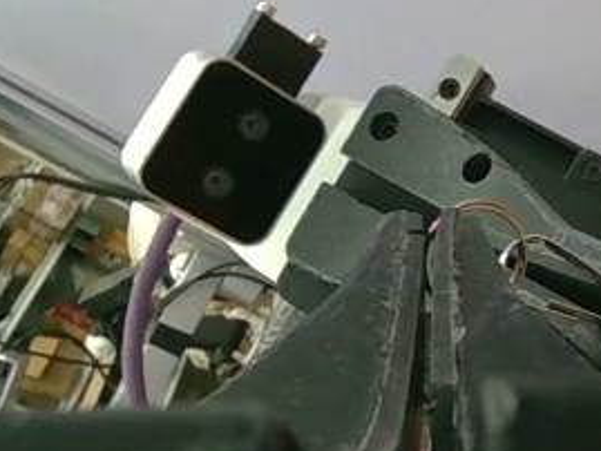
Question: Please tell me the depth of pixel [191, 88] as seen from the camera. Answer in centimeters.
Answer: Seen from the camera, pixel [191, 88] lies at a depth of 25.3 cm.

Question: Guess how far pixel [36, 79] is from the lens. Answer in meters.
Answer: Looking through the camera, pixel [36, 79] is about 0.740 m away.

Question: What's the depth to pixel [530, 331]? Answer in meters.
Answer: Relative to the camera, pixel [530, 331] sits at a depth of 0.094 m.

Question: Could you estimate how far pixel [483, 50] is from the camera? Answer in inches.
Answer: In camera coordinates, pixel [483, 50] has a depth of 26.1 in.

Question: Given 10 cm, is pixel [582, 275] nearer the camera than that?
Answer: No.

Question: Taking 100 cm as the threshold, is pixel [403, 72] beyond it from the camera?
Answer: No.

